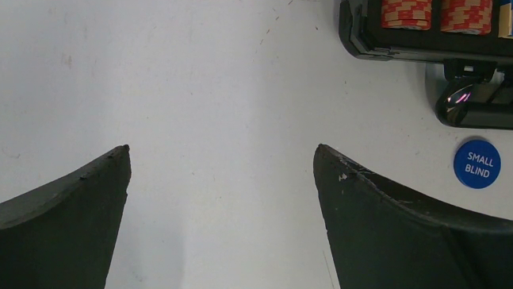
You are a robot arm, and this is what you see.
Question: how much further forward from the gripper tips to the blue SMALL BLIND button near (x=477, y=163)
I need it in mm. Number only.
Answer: 93

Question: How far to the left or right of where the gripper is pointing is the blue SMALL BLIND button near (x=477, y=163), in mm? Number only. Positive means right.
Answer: 255

